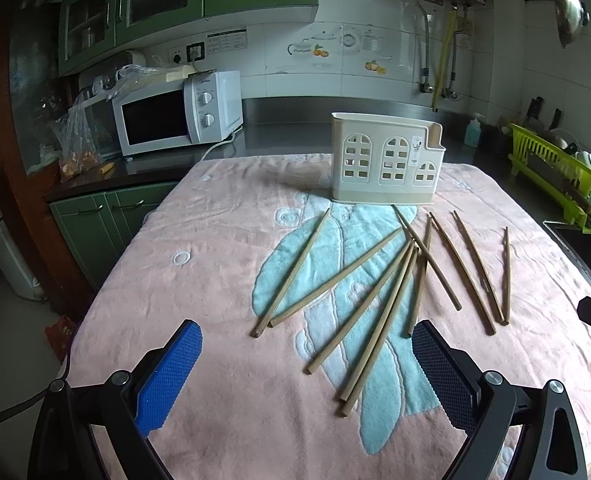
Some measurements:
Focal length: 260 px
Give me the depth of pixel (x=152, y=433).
around 0.147 meters

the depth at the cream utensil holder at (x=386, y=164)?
around 0.386 meters

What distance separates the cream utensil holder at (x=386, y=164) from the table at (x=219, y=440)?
around 0.414 meters

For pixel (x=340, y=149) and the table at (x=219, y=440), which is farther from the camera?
pixel (x=340, y=149)

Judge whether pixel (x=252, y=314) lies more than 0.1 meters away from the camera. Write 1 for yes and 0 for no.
1

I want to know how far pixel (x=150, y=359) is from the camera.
around 0.075 meters

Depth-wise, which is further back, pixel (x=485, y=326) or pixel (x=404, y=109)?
pixel (x=404, y=109)

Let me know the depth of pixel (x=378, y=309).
around 0.255 meters

